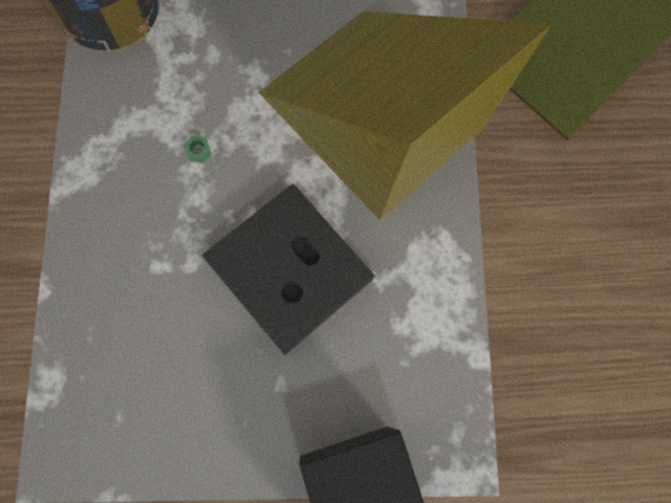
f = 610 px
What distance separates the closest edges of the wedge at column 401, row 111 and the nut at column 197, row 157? About 5.2 cm
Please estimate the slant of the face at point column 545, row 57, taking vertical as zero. About 80 degrees
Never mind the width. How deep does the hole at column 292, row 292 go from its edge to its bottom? About 0.8 cm
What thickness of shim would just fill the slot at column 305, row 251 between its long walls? About 1.2 cm
